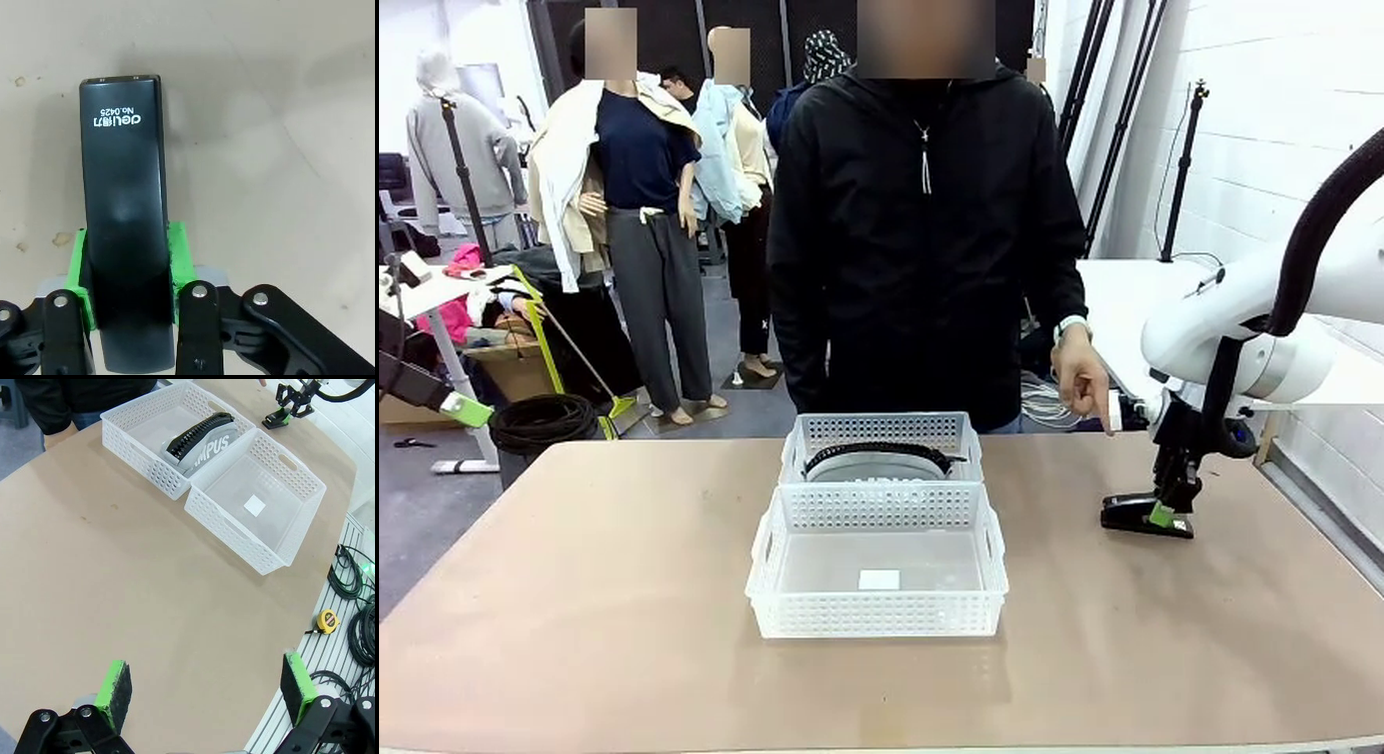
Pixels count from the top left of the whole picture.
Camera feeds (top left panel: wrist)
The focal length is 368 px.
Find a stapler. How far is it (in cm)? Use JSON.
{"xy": [126, 175], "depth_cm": 12.6}
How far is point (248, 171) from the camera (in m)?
0.168
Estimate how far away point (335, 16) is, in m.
0.152
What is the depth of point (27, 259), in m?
0.174
